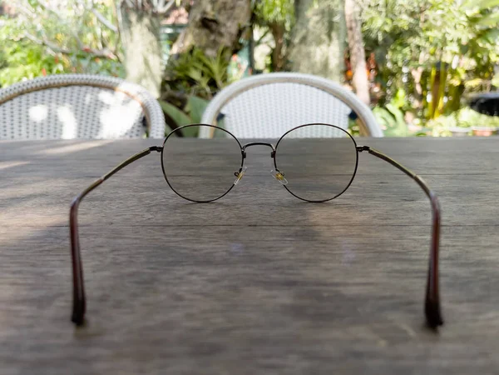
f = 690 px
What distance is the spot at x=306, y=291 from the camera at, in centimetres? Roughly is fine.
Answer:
27
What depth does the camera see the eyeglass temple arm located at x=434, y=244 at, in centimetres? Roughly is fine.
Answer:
25
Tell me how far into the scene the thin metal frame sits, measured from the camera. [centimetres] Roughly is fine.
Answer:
25
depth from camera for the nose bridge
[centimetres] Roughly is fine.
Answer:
41
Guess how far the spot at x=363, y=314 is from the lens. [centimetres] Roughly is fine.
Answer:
26
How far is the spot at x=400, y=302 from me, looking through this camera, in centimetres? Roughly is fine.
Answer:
27
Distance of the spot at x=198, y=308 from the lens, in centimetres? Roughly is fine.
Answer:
26
